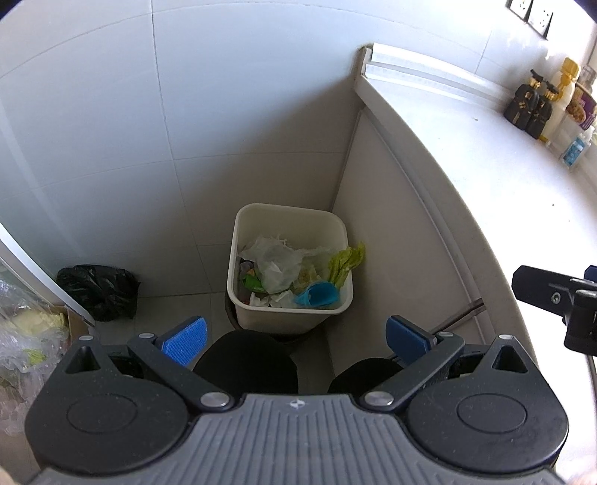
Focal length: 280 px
Question: please estimate depth for point (222, 187)
Answer: 18 inches

Question: please estimate depth for point (419, 347)
Answer: 4 inches

Question: please estimate depth for point (377, 258)
Answer: 16 inches

Question: please estimate depth for point (338, 245)
Answer: 20 inches

Question: please estimate depth for point (258, 229)
Answer: 20 inches

Question: please estimate depth for point (195, 90)
Answer: 12 inches

Question: What is the true 3D distance from point (295, 471) to point (419, 347)?
Answer: 3 inches

